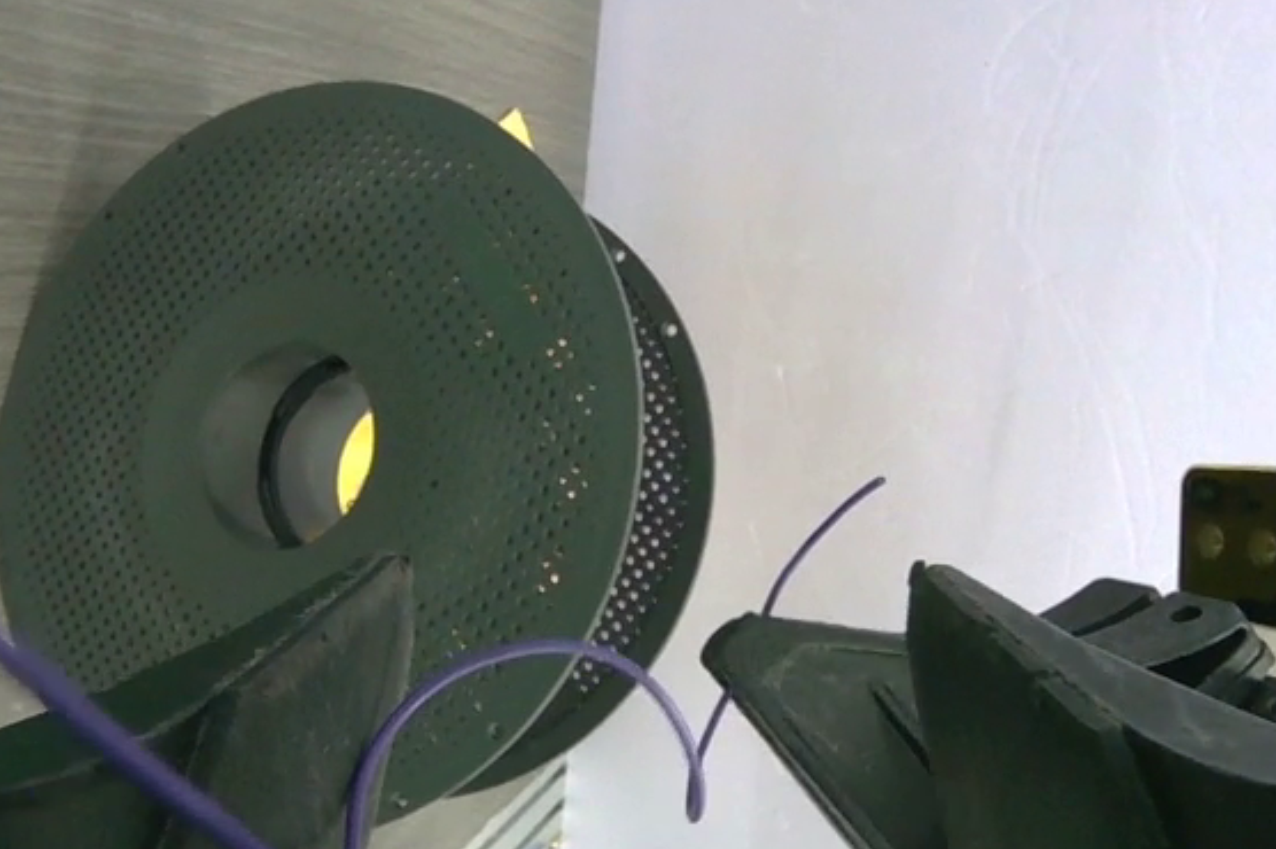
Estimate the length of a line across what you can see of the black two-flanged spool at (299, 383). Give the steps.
Physical span ≈ 20.0 cm
Edge pixels: (7, 394), (695, 369)
Span in pixels = √((695 - 7)² + (394 - 369)²) = 688 px
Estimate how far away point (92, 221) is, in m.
0.288
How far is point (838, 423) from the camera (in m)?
0.624
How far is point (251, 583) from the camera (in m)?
0.253
